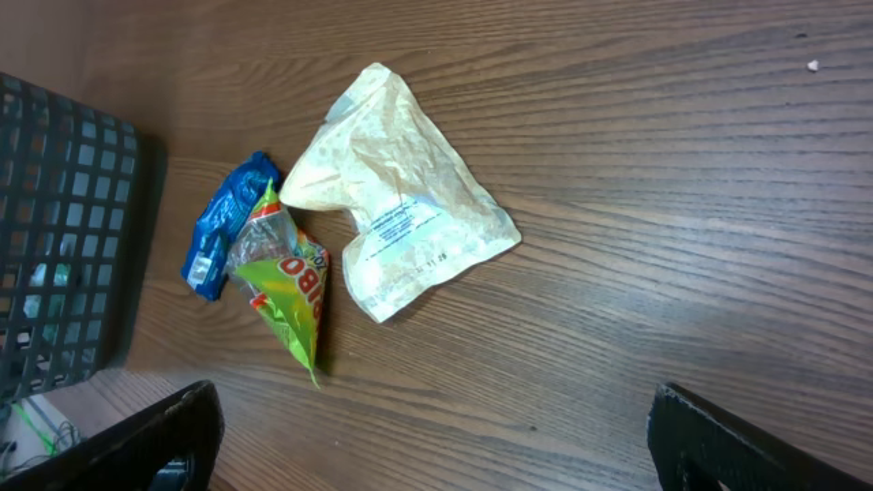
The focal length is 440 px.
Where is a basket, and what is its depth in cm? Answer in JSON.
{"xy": [83, 165], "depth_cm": 50.5}
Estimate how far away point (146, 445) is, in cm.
7.1
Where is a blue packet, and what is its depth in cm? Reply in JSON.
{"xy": [220, 224], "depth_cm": 45.3}
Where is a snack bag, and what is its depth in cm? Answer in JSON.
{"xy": [277, 259], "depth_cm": 38.8}
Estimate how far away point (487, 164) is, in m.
0.350
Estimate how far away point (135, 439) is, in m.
0.069
